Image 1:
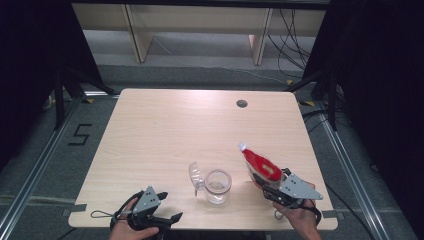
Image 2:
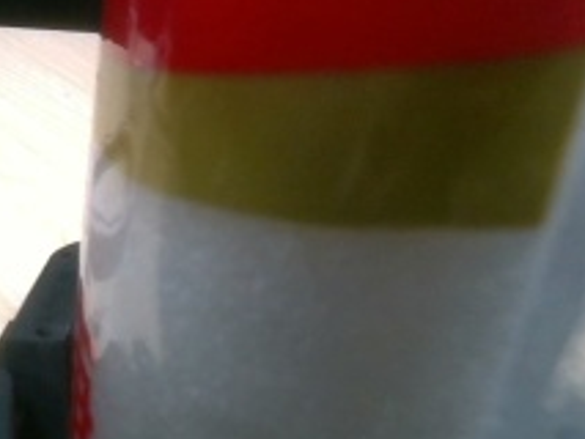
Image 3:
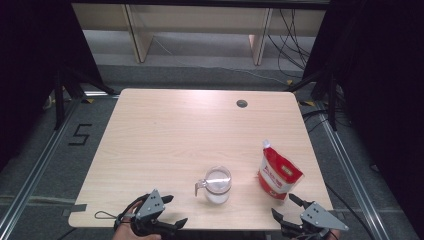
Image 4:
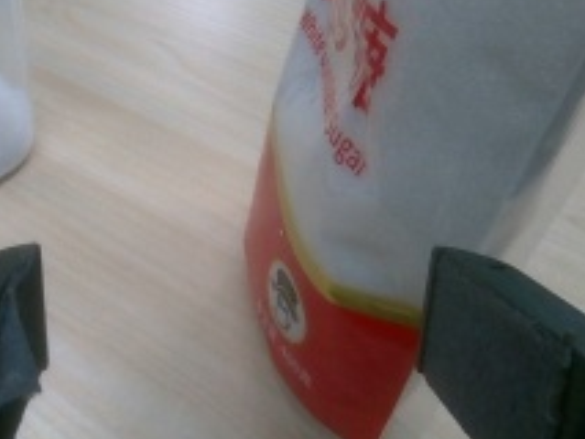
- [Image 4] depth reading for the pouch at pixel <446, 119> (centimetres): 11
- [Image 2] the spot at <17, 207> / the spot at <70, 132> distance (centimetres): 14
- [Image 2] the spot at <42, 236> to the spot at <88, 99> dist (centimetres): 26
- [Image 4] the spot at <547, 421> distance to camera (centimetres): 8
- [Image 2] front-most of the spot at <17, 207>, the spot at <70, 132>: spot at <17, 207>
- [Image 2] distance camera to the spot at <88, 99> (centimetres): 54
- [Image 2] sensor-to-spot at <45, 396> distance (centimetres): 7
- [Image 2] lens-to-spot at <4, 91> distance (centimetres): 48
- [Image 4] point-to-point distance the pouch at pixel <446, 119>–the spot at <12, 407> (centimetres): 8
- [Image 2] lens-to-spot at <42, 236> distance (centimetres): 32
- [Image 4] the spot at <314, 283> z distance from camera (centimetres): 15
